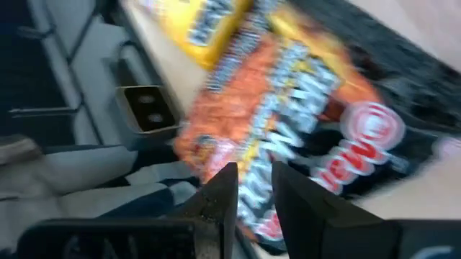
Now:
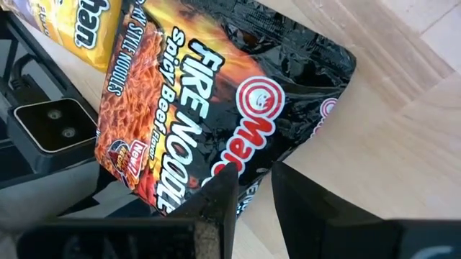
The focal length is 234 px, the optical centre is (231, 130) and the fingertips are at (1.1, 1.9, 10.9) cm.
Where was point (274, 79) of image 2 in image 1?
[392, 109]
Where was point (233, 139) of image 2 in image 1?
[334, 160]
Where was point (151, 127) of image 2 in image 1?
[247, 130]
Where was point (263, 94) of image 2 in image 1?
[377, 121]
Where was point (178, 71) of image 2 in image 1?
[290, 83]
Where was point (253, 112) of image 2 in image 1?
[363, 137]
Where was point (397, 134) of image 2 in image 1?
out of view
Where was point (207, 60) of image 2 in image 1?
[324, 78]
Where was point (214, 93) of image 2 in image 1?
[324, 111]
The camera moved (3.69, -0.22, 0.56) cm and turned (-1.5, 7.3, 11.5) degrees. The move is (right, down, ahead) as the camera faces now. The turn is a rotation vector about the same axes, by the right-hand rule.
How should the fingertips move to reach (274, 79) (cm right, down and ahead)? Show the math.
Same point in image 1: (392, 109)
Lens distortion: small
Without the rotation = (392, 109) rotated by (1.5, -7.3, -11.5) degrees = (345, 78)
Parallax in x = 345 − 274 = 71 px
Pixels from centre = 345 − 231 = 114 px
Depth = (focal length × move right − pixels from centre × move ahead) ÷ parallax = (234 × 3.69 − 114 × 0.56) ÷ 71 = (863.46 − 63.84) ÷ 71 = 799.62 ÷ 71 = 11.3 cm
Right of the camera = (x − centre x) × depth ÷ focal length = (274 − 231) × 11.3 ÷ 234 = 2.1 cm
Down from the camera = (y − centre y) × depth ÷ focal length = (79 − 130) × 11.3 ÷ 234 = -2.5 cm
Offset = (right, down, depth) − fingertips = (2.1, -2.5, 11.3) − (1.1, 1.9, 10.9) = (1.0, -4.4, 0.4) cm
Between the fingers? no
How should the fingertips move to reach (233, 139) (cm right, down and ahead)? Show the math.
Same point in image 1: (334, 160)
Lens distortion: small
Without the rotation = (334, 160) rotated by (1.5, -7.3, -11.5) degrees = (303, 135)
Parallax in x = 303 − 233 = 70 px
Pixels from centre = 303 − 231 = 72 px
Depth = (focal length × move right − pixels from centre × move ahead) ÷ parallax = (234 × 3.69 − 72 × 0.56) ÷ 70 = (863.46 − 40.32) ÷ 70 = 823.14 ÷ 70 = 11.8 cm
Right of the camera = (x − centre x) × depth ÷ focal length = (233 − 231) × 11.8 ÷ 234 = 0.1 cm
Down from the camera = (y − centre y) × depth ÷ focal length = (139 − 130) × 11.8 ÷ 234 = 0.5 cm
Offset = (right, down, depth) − fingertips = (0.1, 0.5, 11.8) − (1.1, 1.9, 10.9) = (-1.0, -1.4, 0.9) cm
Between the fingers? maybe
